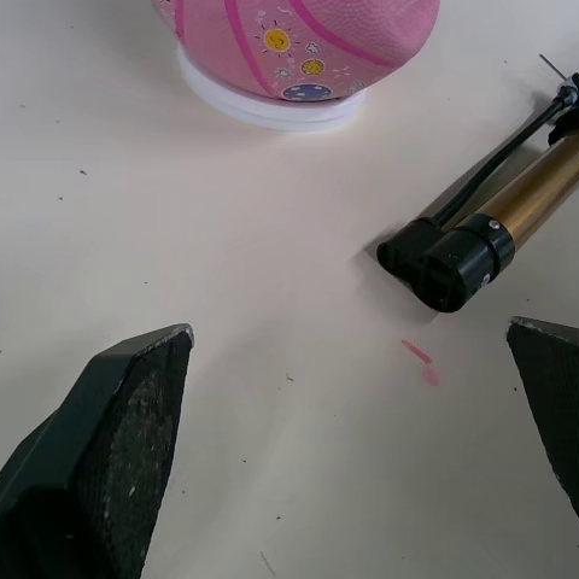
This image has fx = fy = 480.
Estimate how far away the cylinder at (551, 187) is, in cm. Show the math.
Actual size ≈ 2.3 cm
Edge pixels: (531, 167), (563, 199)
Size in the image = sqrt((563 - 531)^2 + (199 - 167)^2) = 45 px
Distance from the camera = focal length * actual size / size in the image = 480 * 2.3 / 45 = 24.5 cm
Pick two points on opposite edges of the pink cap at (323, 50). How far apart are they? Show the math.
Actual size ≈ 11.1 cm
Edge pixels: (186, 50), (417, 50)
Size in the image = 417 - 186 = 231 px
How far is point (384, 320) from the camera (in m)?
0.190
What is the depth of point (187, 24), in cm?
20.9
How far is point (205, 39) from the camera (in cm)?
21.1
